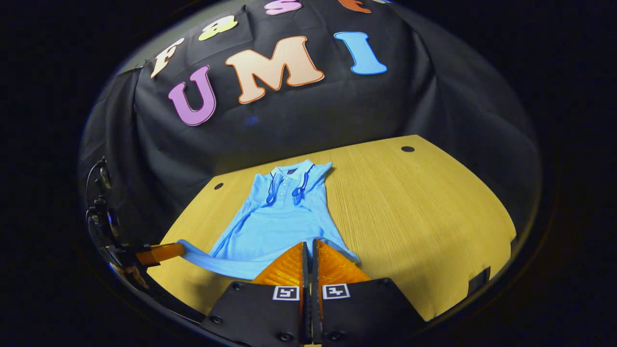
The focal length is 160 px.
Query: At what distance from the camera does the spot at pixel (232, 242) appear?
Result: 12.7 inches from the camera.
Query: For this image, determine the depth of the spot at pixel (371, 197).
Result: 14.0 inches or so.
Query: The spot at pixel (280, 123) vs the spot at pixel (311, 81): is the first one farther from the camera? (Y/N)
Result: Y.
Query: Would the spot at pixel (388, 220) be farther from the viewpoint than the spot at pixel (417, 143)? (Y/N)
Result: N.
